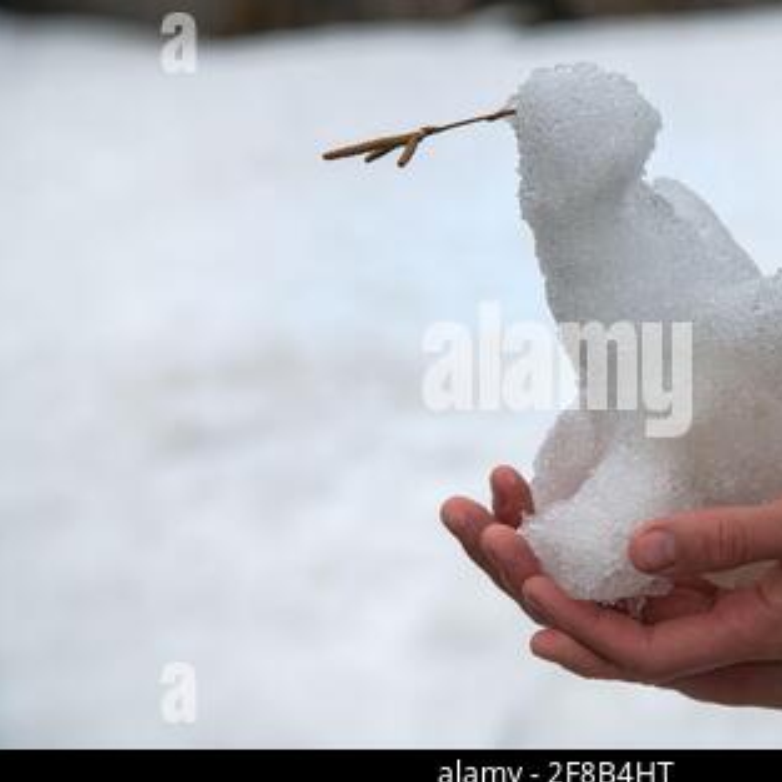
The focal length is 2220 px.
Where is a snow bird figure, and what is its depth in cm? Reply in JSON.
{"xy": [735, 321], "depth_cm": 75.5}
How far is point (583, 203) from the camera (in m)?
0.767
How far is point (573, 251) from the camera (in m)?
0.776
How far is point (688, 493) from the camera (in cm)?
78.9
